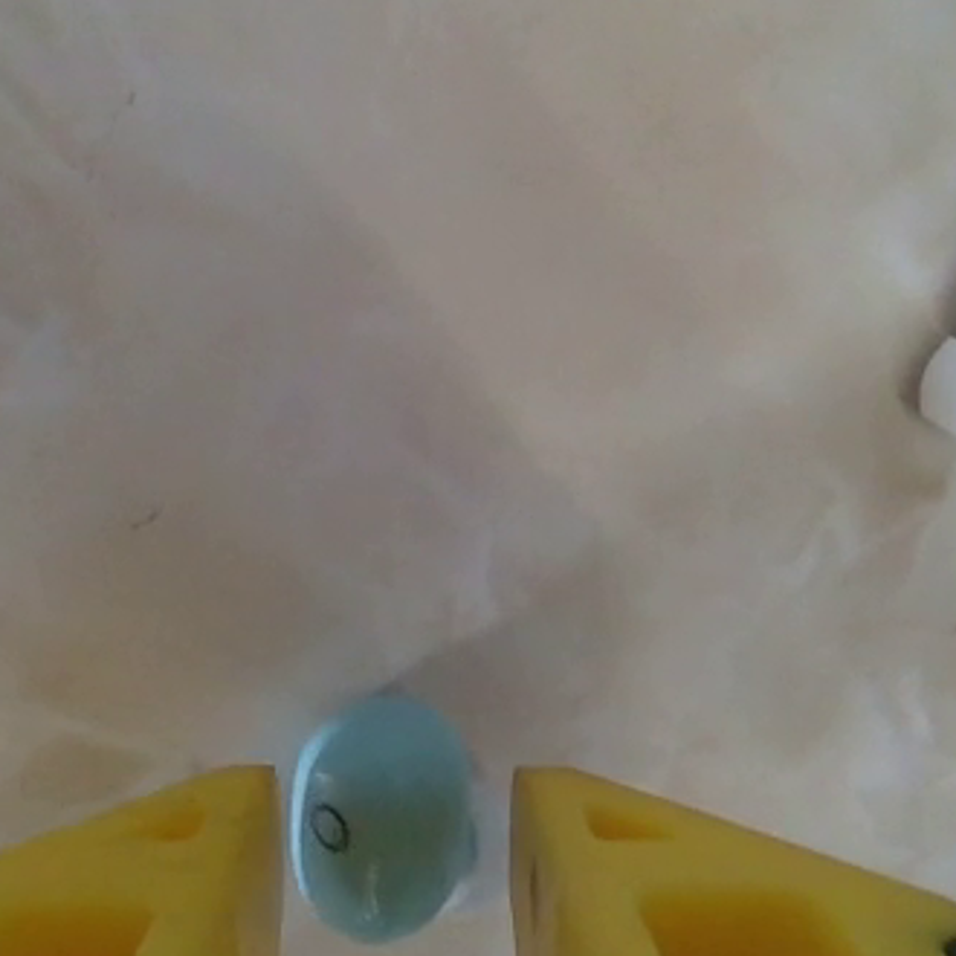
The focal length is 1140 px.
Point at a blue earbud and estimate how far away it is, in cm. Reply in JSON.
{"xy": [383, 858], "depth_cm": 9.6}
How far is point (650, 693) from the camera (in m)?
0.121
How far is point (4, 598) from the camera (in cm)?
8.8
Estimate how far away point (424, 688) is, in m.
0.108
